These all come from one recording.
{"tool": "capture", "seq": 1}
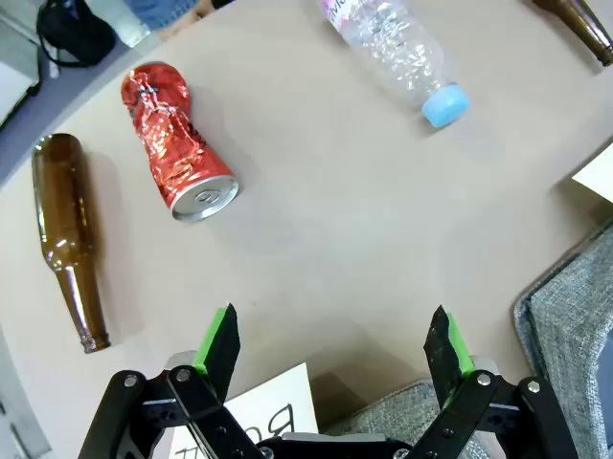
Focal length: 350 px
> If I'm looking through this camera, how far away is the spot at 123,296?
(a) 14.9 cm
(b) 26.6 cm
(b)
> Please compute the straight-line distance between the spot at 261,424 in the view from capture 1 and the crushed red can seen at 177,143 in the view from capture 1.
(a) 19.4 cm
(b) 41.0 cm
(a)
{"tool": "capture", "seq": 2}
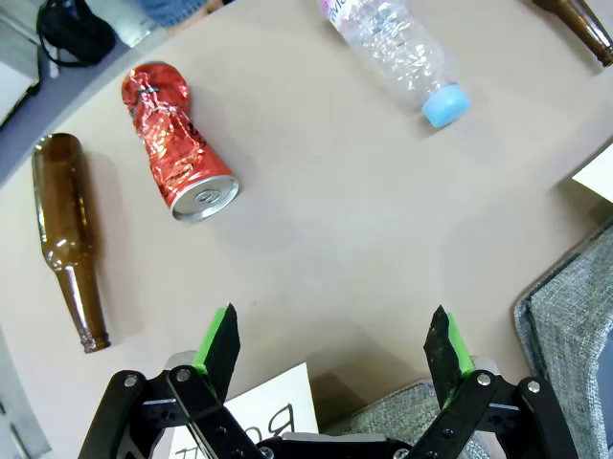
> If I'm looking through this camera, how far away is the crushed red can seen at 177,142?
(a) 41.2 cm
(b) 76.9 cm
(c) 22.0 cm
(c)
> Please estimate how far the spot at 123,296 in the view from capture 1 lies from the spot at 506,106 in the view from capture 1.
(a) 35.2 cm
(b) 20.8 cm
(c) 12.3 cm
(a)
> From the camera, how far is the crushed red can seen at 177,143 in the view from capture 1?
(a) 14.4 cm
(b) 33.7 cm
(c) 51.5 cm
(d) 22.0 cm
(d)
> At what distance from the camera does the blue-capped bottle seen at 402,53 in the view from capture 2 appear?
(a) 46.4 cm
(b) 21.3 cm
(b)
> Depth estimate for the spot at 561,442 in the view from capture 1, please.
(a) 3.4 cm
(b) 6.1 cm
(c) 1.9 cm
(b)
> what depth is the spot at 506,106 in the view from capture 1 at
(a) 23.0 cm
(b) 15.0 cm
(a)
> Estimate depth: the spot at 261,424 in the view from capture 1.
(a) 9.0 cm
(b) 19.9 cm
(b)
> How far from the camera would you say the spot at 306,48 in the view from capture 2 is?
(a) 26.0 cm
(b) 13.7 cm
(a)
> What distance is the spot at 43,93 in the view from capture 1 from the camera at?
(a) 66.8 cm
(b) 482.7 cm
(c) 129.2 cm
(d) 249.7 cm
(c)
